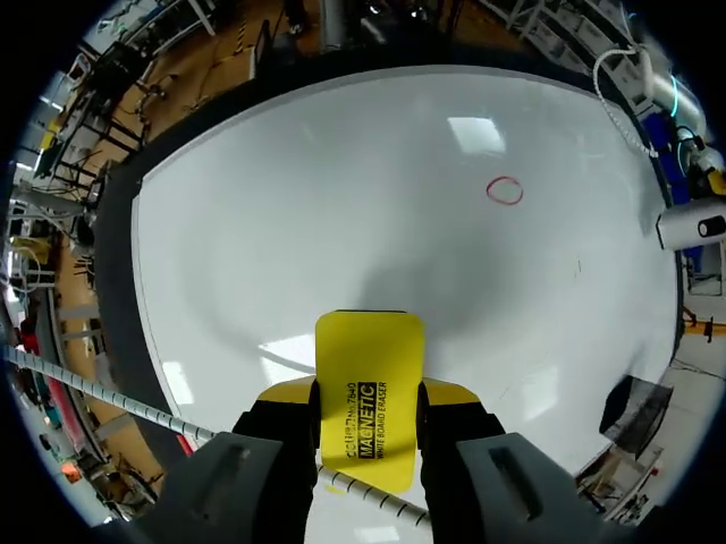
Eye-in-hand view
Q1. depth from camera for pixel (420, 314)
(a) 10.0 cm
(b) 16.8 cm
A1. b

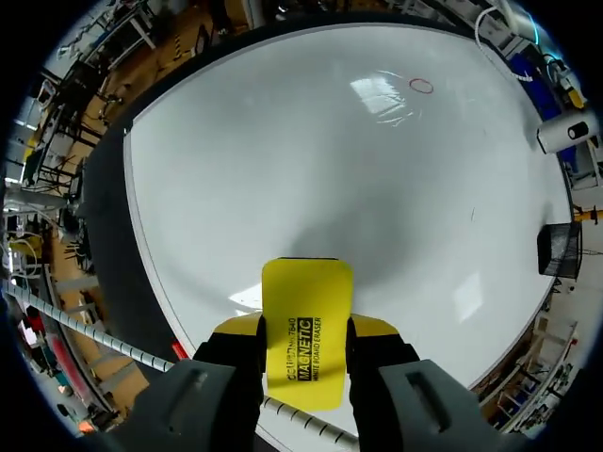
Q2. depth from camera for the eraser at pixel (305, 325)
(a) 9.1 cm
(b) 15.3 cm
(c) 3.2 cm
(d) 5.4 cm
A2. a

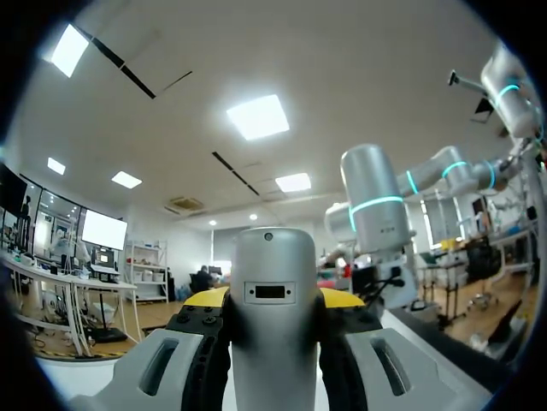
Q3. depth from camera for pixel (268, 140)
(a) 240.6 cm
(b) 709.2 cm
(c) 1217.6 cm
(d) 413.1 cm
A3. a

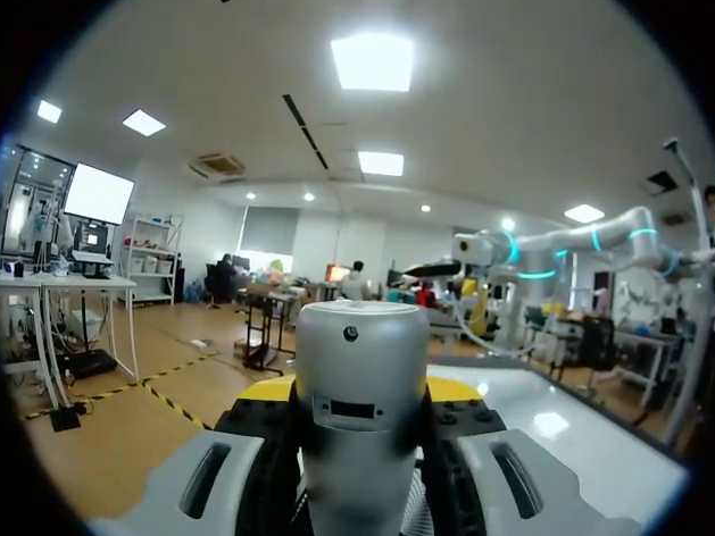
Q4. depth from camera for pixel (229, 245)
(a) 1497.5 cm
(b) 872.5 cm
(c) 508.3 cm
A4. c

